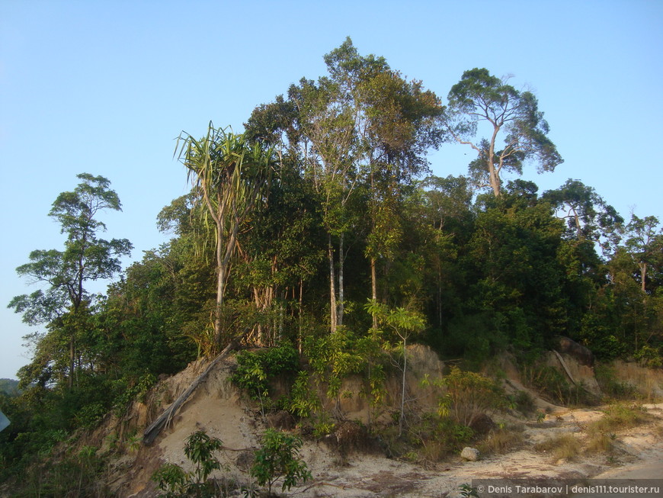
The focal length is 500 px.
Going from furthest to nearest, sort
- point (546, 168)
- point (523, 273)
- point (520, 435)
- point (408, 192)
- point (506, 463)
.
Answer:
point (546, 168)
point (523, 273)
point (408, 192)
point (520, 435)
point (506, 463)

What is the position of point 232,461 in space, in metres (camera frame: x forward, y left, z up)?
(11.47, 2.27, -4.87)

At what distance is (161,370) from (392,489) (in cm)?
805

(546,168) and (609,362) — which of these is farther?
(546,168)

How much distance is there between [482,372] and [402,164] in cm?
830

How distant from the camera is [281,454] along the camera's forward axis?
8.94 metres

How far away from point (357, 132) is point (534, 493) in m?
12.0

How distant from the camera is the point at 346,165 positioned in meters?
17.0

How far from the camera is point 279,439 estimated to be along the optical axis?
9.08m

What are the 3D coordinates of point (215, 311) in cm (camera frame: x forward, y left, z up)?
(1402, 326, -175)

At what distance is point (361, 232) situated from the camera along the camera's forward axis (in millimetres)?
17188

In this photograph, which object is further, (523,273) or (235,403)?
(523,273)

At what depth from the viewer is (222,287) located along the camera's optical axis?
1458cm

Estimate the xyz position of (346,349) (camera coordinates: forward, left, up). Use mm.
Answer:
(13633, -406, -2747)

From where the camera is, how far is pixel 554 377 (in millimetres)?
20078

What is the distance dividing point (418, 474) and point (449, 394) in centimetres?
325

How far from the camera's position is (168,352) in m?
15.2

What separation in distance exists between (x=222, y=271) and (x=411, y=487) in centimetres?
787

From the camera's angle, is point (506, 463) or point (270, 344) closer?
point (506, 463)

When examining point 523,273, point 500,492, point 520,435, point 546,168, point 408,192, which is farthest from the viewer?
point 546,168

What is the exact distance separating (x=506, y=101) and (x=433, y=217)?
48.9ft

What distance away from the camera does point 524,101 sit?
112ft

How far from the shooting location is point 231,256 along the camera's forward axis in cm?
1572
